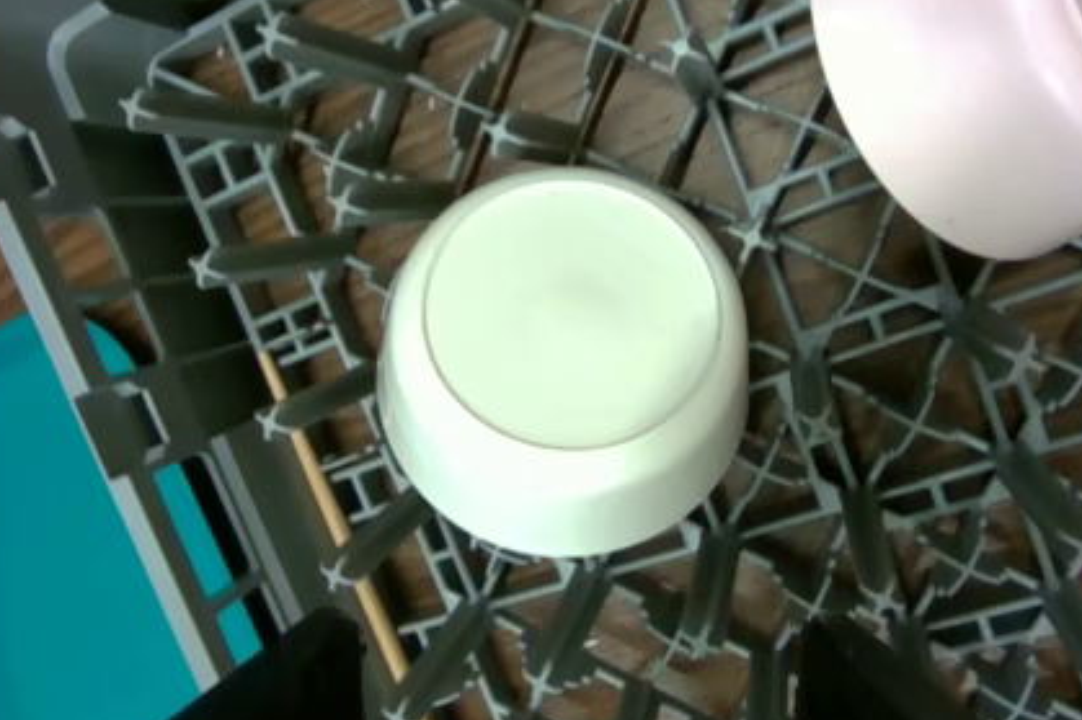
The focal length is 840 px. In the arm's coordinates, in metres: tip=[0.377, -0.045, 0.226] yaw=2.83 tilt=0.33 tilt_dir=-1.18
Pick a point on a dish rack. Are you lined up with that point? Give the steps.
Dish rack: pixel (241, 65)
Spot straight below the gripper: (684, 394)
Gap right in the picture ≈ -0.182 m
Gap up in the picture ≈ 0.101 m
Picture right, in the arm's axes = (cos(yaw), sin(yaw)) = (cos(2.83), sin(2.83)) = (-0.952, 0.307)
Picture up, in the arm's axes = (-sin(yaw), cos(yaw)) = (-0.307, -0.952)
Move = gap right × picture right + gap up × picture up = -0.182 × (-0.952, 0.307) + 0.101 × (-0.307, -0.952) = (0.142, -0.152) m
Target = tip + move = (0.377, -0.045) + (0.142, -0.152) = (0.519, -0.197) m
Length of the move = √(0.142² + (-0.152)²) = 0.208 m
Lined up (within 0.02 m)? 0.208 ≥ 0.02, so no
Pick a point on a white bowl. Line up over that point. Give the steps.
White bowl: pixel (564, 347)
Spot straight below the gripper: (684, 394)
Gap right in the picture ≈ -0.032 m
Gap up in the picture ≈ 0.012 m
Picture right, in the arm's axes = (cos(yaw), sin(yaw)) = (cos(2.83), sin(2.83)) = (-0.952, 0.307)
Picture up, in the arm's axes = (-sin(yaw), cos(yaw)) = (-0.307, -0.952)
Move = gap right × picture right + gap up × picture up = -0.032 × (-0.952, 0.307) + 0.012 × (-0.307, -0.952) = (0.027, -0.021) m
Target = tip + move = (0.377, -0.045) + (0.027, -0.021) = (0.404, -0.066) m
Length of the move = √(0.027² + (-0.021)²) = 0.034 m
Lined up to begin with (within 0.02 m)? 0.034 ≥ 0.02, so no
